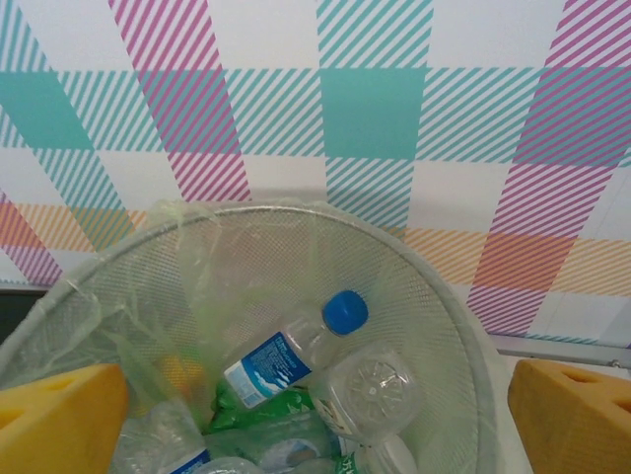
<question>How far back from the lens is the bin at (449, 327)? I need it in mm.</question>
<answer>~226 millimeters</answer>
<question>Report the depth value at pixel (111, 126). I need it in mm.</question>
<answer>~406 millimeters</answer>
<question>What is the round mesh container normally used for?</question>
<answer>Holding rubbish</answer>
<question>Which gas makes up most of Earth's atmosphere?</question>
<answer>Nitrogen</answer>
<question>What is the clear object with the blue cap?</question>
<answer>It is a plastic bottle.</answer>
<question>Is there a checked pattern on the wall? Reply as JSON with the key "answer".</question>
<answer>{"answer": "yes"}</answer>
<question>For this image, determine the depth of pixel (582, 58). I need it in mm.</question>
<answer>~288 millimeters</answer>
